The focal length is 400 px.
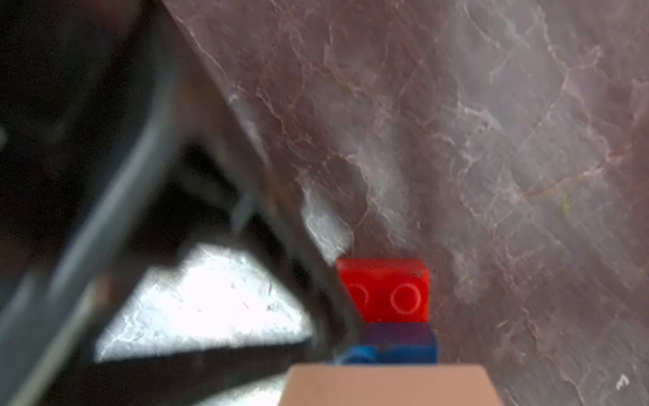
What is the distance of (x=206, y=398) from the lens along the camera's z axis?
7.7 cm

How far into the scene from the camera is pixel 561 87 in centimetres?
13.5

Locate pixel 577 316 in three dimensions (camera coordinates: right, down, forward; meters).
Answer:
(0.094, 0.039, 0.136)

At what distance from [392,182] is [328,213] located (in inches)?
0.98

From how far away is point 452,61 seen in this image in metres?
0.139

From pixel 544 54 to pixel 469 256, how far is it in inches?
2.73

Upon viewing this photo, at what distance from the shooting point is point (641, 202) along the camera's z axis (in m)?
0.133

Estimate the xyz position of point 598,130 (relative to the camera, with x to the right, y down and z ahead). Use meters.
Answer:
(0.097, -0.024, 0.134)

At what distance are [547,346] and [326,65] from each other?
0.124 meters

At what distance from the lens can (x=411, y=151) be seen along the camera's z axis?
0.141 metres

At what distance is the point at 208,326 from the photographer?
0.151 meters

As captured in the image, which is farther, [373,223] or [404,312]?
[373,223]

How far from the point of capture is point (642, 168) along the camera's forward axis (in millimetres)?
132

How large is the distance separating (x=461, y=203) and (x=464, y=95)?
3.5 centimetres

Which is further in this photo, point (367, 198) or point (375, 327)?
point (367, 198)

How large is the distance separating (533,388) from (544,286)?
3.7cm

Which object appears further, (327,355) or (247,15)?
(247,15)

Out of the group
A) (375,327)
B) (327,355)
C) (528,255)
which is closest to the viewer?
(327,355)

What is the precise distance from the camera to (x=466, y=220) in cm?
14.0

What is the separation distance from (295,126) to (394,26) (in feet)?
0.151

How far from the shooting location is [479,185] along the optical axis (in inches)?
5.47

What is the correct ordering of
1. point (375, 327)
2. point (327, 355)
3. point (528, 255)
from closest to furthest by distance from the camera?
1. point (327, 355)
2. point (375, 327)
3. point (528, 255)

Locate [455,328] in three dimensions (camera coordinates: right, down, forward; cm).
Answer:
(4.9, 4.3, 14.1)
